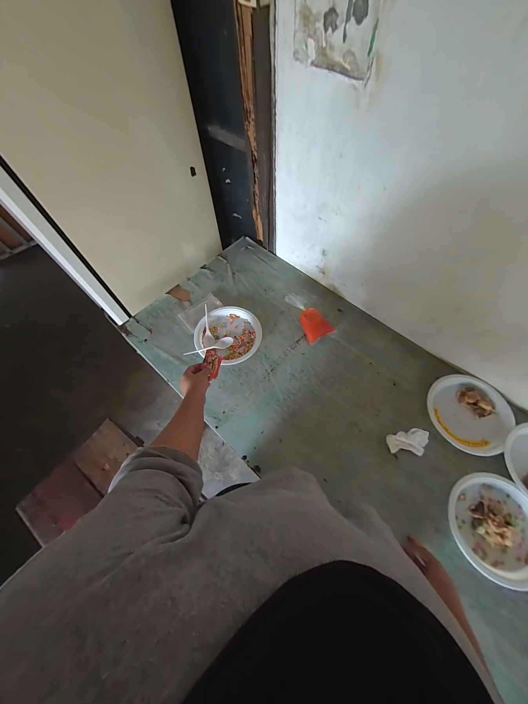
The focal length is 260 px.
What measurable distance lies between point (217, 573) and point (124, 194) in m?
1.010

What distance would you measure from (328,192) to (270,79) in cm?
25.7

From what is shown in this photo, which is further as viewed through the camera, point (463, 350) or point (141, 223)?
point (141, 223)

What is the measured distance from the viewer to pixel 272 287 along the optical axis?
36.07 inches

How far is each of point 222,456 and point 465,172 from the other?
4.555ft

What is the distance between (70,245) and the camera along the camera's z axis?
70.3 centimetres

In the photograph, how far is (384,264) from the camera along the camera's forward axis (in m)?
0.686

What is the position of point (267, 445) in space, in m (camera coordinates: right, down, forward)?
(0.010, 0.246, 0.677)

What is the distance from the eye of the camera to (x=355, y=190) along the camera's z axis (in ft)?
1.929

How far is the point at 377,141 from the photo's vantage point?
490 mm

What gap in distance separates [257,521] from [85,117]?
1.001 m

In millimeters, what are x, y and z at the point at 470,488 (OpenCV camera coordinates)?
(489, 324, 611)

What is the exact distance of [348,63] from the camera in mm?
442

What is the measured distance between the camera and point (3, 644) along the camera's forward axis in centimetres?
13.5

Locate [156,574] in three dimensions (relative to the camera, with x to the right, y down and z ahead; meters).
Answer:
(-0.074, 0.153, 0.177)

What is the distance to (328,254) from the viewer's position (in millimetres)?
790

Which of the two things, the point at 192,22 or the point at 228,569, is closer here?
the point at 228,569

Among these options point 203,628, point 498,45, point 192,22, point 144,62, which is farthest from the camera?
point 144,62

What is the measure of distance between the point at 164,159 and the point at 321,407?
0.962 metres

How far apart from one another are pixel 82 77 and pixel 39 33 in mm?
96

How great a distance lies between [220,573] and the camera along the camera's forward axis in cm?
19.3

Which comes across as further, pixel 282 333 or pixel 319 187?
pixel 282 333

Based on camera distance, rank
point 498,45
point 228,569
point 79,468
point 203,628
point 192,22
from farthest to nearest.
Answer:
point 79,468 → point 192,22 → point 498,45 → point 228,569 → point 203,628
